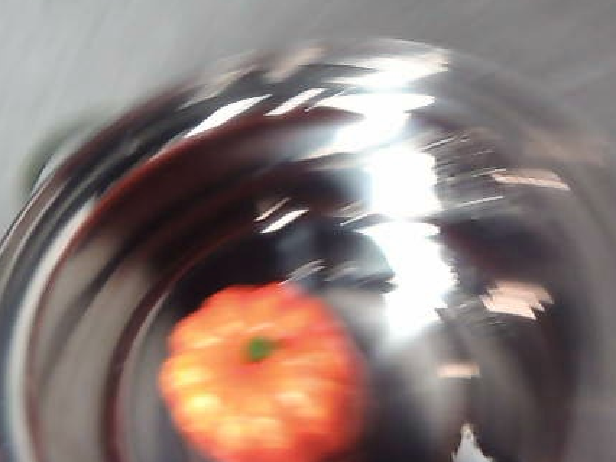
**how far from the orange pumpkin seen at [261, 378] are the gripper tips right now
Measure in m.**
0.108 meters.

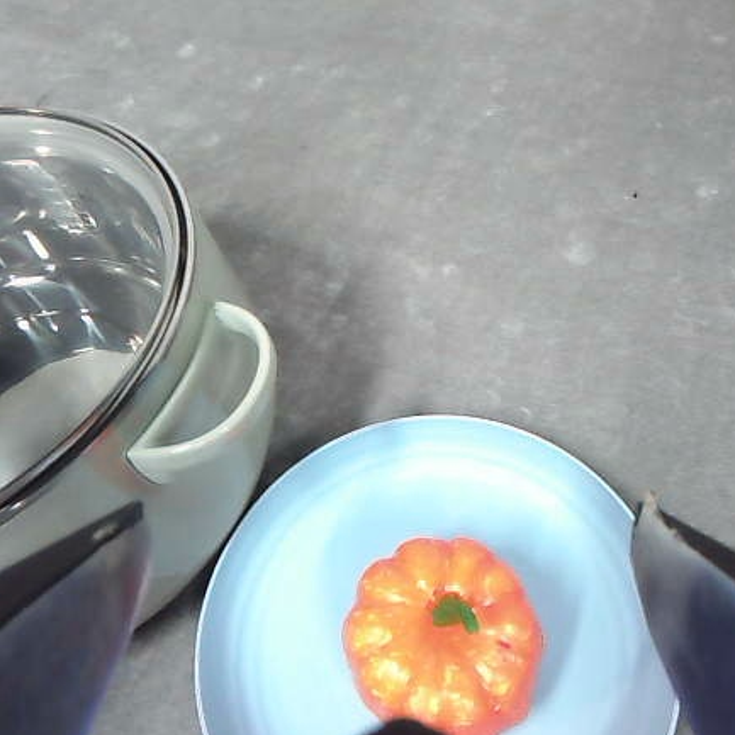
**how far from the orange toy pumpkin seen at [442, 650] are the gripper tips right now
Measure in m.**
0.167 meters.

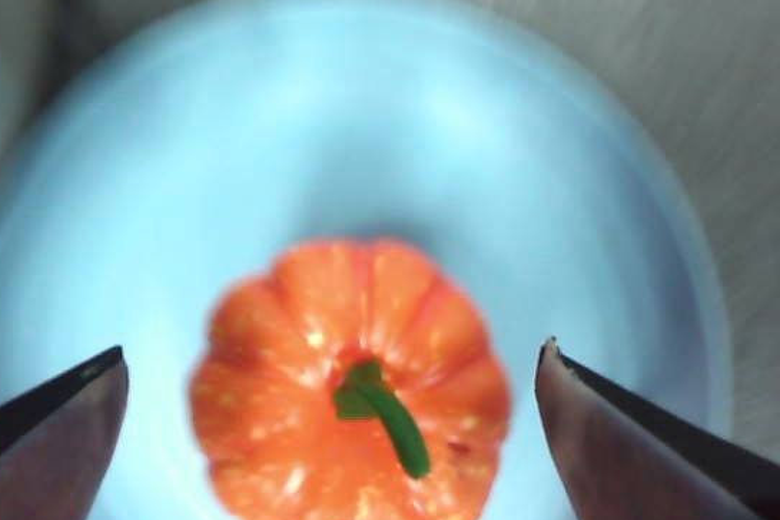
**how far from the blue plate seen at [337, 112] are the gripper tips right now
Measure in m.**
0.094 meters.

